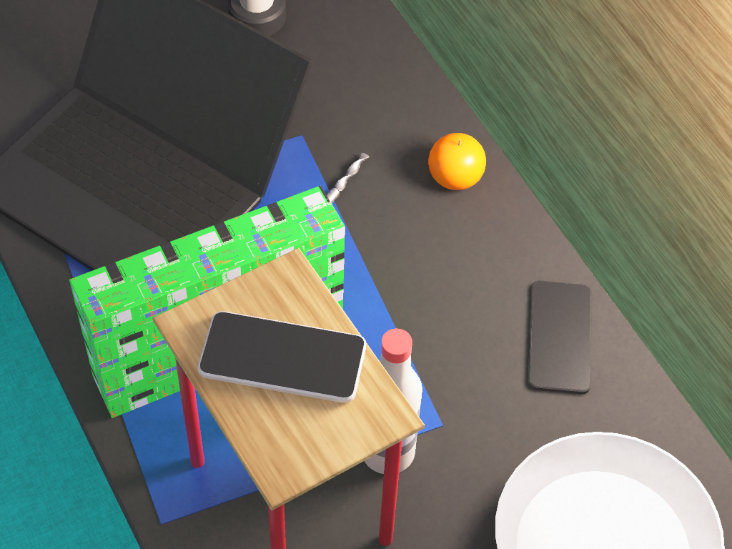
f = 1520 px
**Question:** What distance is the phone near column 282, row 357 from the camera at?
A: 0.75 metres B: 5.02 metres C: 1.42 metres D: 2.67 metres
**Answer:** C

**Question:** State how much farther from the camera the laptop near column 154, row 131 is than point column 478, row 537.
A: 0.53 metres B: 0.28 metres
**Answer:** B

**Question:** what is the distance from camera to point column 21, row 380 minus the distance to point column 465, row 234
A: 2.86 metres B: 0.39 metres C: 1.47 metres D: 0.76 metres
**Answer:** D

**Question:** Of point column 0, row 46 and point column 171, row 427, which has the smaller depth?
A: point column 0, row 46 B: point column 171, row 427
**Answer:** B

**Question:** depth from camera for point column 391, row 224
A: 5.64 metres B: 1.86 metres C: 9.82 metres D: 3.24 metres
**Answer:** B

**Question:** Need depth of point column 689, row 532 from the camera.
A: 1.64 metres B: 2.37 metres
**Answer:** A

